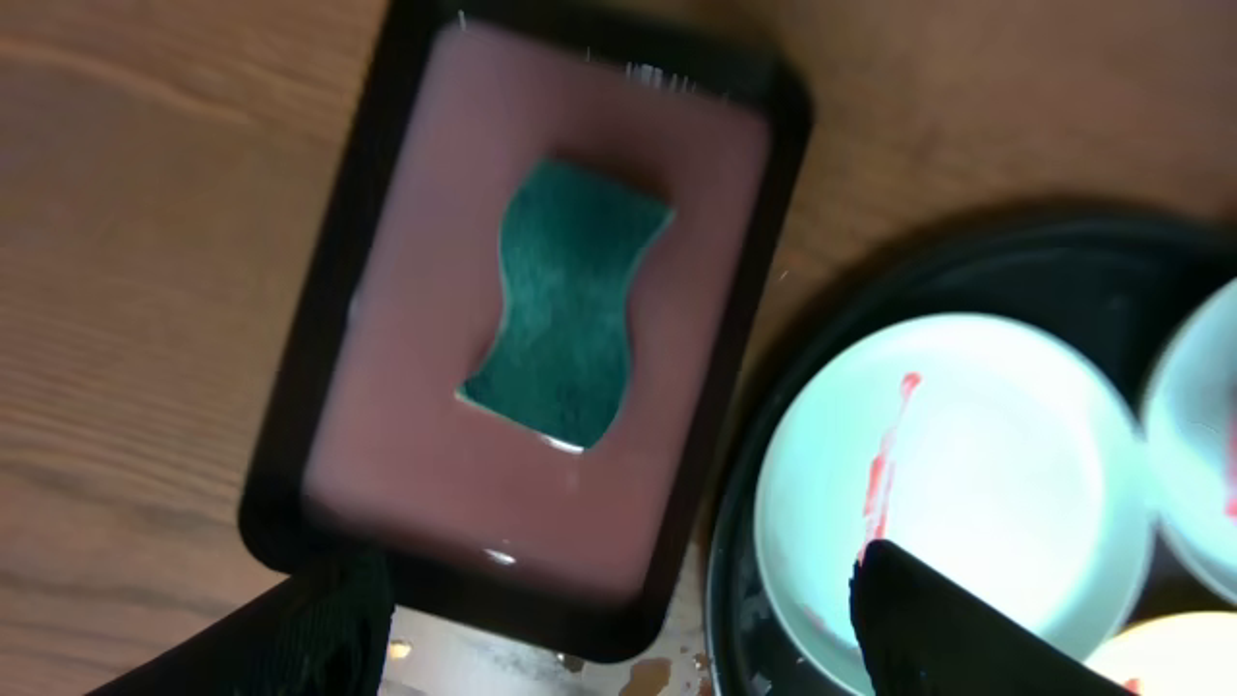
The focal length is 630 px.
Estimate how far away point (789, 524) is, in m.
0.301
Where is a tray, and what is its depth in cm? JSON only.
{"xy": [1102, 277], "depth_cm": 30.3}
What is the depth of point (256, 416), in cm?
30.1
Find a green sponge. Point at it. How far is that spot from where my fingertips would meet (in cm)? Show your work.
Where the fingertips would meet: pixel (617, 571), depth ≈ 9.5 cm
Green sponge: pixel (582, 225), depth ≈ 27.2 cm
Forward = object depth − fingertip depth = 27.2 − 9.5 = 17.7 cm
Right of the fingertips ≈ -1.7 cm
Down from the fingertips ≈ -8.7 cm
Straight-line distance = √(forward² + right² + down²) = √(17.7² + (-1.7)² + (-8.7)²) = 19.8 cm
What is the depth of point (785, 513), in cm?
30.1
